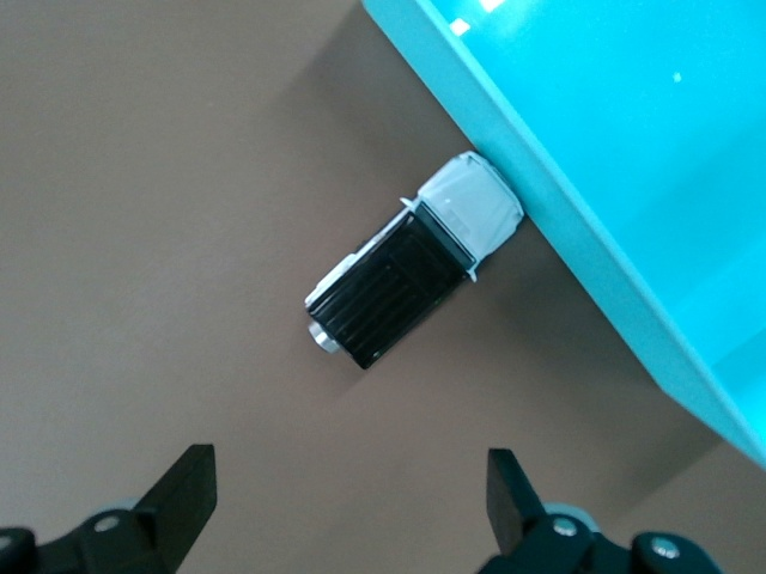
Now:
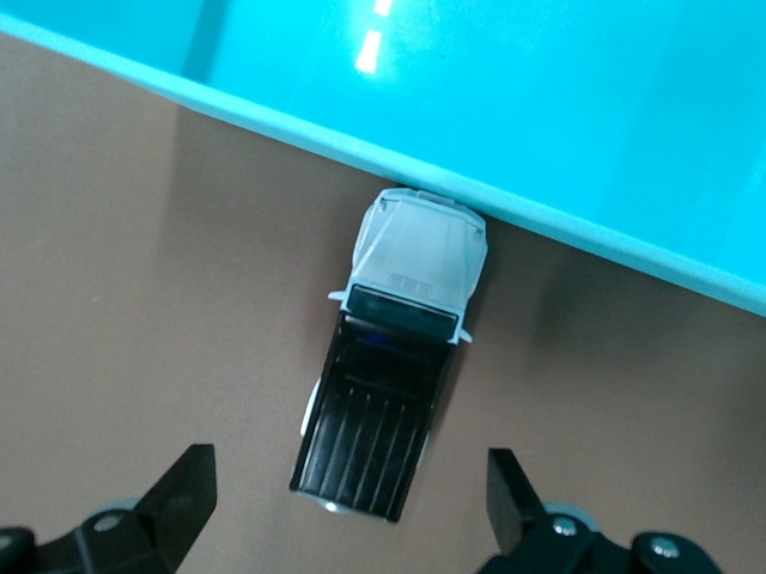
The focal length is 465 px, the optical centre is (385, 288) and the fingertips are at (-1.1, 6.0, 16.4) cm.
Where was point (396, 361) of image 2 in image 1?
[426, 264]
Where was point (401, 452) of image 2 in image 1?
[396, 324]
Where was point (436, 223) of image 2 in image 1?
[496, 193]
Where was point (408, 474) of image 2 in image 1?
[391, 340]
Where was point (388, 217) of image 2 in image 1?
[467, 170]
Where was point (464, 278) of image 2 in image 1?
[491, 239]
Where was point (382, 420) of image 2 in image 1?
[396, 296]
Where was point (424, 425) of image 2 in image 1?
[420, 314]
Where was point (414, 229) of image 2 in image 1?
[480, 188]
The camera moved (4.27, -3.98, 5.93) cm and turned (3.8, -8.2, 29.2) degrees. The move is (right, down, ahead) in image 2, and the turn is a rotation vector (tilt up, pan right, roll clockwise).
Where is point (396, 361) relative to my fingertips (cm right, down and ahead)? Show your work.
In image 1: (426, 264)
Lens distortion: small
Without the rotation = (426, 264) rotated by (-3.8, 8.2, -29.2) degrees = (482, 259)
Parallax in y = 259 − 361 = -102 px
Pixels from centre = 259 − 288 = -29 px
Depth = (focal length × move down − pixels from centre × move ahead) ÷ parallax = (465 × (-3.98) − (-29) × 5.93) ÷ (-102) = (-1850.7 − (-171.97)) ÷ (-102) = -1678.73 ÷ (-102) = 16.5 cm
Right of the camera = (x − centre x) × depth ÷ focal length = (396 − 385) × 16.5 ÷ 465 = 0.4 cm
Down from the camera = (y − centre y) × depth ÷ focal length = (361 − 288) × 16.5 ÷ 465 = 2.6 cm
Offset = (right, down, depth) − fingertips = (0.4, 2.6, 16.5) − (-1.1, 6.0, 16.4) = (1.5, -3.4, 0.1) cm
Between the fingers? no
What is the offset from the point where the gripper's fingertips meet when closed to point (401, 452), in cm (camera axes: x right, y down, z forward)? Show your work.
In image 1: (396, 324)
Lens distortion: small
Without the rotation = (396, 324) rotated by (-3.8, 8.2, -29.2) degrees = (485, 328)
Parallax in y = 328 − 452 = -124 px
Pixels from centre = 328 − 288 = 40 px
Depth = (focal length × move down − pixels from centre × move ahead) ÷ parallax = (465 × (-3.98) − 40 × 5.93) ÷ (-124) = (-1850.7 − 237.2) ÷ (-124) = -2087.9 ÷ (-124) = 16.8 cm
Right of the camera = (x − centre x) × depth ÷ focal length = (401 − 385) × 16.8 ÷ 465 = 0.6 cm
Down from the camera = (y − centre y) × depth ÷ focal length = (452 − 288) × 16.8 ÷ 465 = 5.9 cm
Offset = (right, down, depth) − fingertips = (0.6, 5.9, 16.8) − (-1.1, 6.0, 16.4) = (1.7, -0.1, 0.4) cm
Between the fingers? maybe
